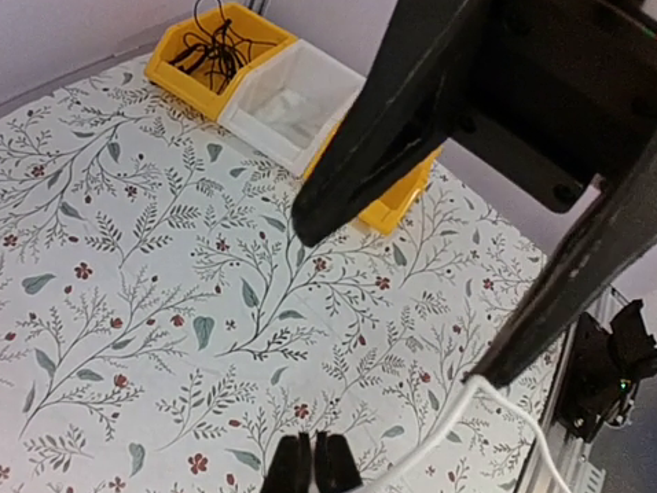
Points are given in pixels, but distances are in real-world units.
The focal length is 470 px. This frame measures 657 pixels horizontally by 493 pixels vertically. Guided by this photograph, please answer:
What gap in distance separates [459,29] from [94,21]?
57.8 centimetres

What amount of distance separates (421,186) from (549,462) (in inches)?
14.09

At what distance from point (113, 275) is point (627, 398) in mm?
682

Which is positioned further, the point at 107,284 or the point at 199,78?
the point at 199,78

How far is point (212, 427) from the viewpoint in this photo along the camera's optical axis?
0.37 metres

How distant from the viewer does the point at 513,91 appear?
13.2 centimetres

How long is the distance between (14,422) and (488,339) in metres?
0.50

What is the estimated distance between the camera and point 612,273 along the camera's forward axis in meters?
0.08

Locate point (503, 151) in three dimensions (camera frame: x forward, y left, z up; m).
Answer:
(0.146, -0.058, 0.031)

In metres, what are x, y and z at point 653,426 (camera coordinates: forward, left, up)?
(0.562, -0.493, -0.280)

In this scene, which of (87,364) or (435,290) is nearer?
(87,364)

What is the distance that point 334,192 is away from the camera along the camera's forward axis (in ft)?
0.32

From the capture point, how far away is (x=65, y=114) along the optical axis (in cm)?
47.5

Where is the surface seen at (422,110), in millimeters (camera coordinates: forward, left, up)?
(130, -27, 39)

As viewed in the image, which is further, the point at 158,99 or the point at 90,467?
the point at 158,99

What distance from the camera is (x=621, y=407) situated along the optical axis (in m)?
0.55

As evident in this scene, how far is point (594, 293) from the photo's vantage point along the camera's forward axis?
0.08 meters

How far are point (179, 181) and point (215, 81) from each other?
182mm

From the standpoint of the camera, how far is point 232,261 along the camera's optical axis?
0.46 metres

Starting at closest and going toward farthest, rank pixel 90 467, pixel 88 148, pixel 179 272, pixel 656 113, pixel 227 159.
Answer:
pixel 656 113 < pixel 90 467 < pixel 179 272 < pixel 88 148 < pixel 227 159

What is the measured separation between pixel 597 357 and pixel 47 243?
64.5 centimetres

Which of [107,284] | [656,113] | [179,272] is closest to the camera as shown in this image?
[656,113]

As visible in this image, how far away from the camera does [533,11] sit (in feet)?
0.34
